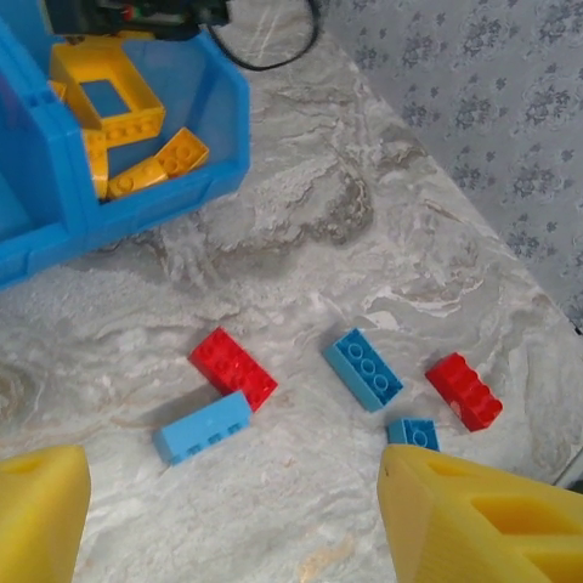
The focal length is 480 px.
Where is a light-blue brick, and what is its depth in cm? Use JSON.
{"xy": [203, 428], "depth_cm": 31.4}
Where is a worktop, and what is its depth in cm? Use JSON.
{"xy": [379, 219], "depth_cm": 50.7}
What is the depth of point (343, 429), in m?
0.381
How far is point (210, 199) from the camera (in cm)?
41.0
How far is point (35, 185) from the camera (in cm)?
32.7
